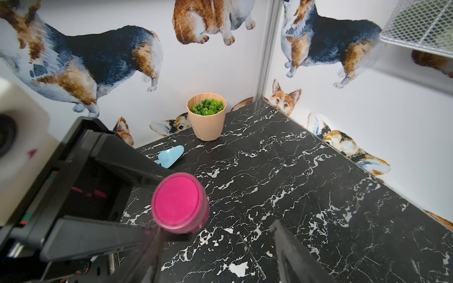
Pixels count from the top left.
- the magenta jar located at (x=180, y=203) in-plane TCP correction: 2.4 cm to the left, 1.6 cm up.
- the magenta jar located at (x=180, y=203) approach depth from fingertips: 0.6 cm.
